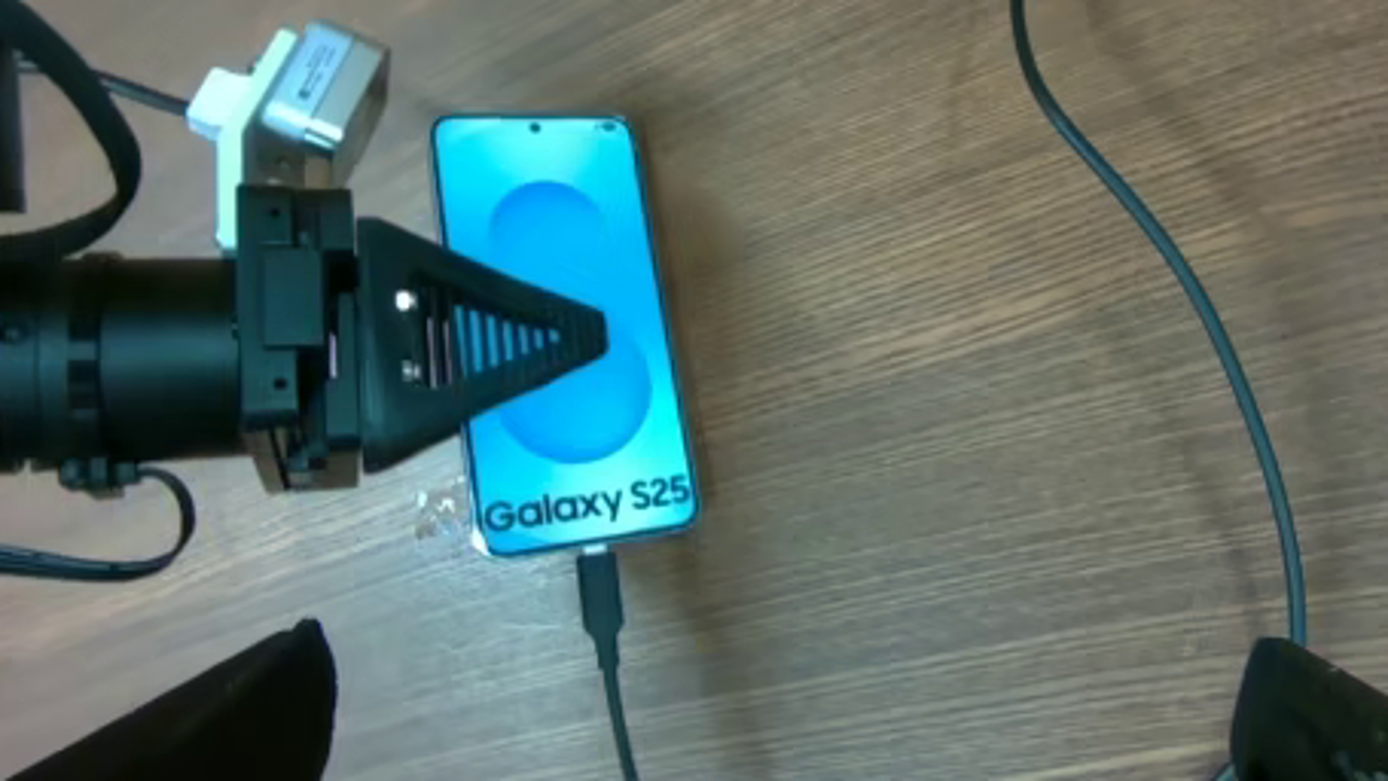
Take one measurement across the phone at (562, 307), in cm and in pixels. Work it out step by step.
Actual size ≈ 14.1 cm
Opposite edges: (543, 116), (587, 544)
Apparent size = √((587 − 543)² + (544 − 116)²) = 430 px
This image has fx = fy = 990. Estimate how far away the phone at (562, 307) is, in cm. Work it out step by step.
Distance = focal length × actual size ÷ apparent size = 990 × 14.1 ÷ 430 = 32.5 cm
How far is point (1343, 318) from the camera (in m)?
0.259
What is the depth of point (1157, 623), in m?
0.266
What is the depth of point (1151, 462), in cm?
27.3
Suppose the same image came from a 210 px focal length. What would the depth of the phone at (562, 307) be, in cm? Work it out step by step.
Distance = focal length × actual size ÷ apparent size = 210 × 14.1 ÷ 430 = 6.9 cm
